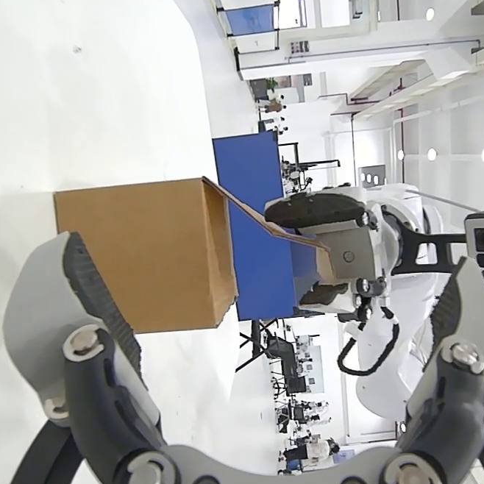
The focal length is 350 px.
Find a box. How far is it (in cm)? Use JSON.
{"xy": [157, 241], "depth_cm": 18.6}
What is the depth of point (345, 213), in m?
0.226
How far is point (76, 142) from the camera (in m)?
0.210
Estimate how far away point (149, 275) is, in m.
0.186
